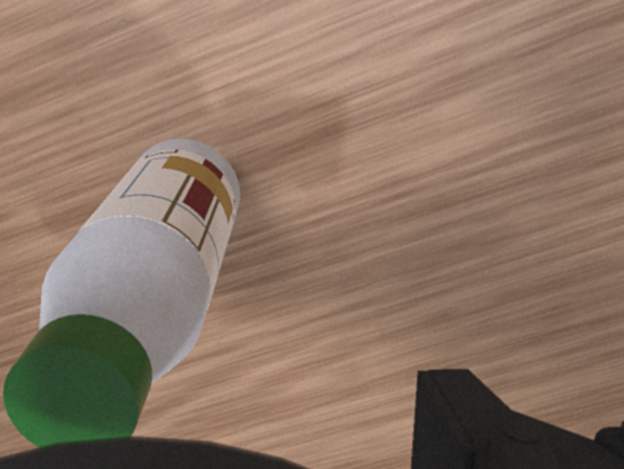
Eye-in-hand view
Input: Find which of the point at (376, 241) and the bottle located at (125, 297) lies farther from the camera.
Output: the point at (376, 241)
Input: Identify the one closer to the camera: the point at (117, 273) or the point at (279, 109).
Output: the point at (117, 273)
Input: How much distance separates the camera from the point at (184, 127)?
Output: 25.2 cm
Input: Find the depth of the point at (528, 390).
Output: 30.0 cm
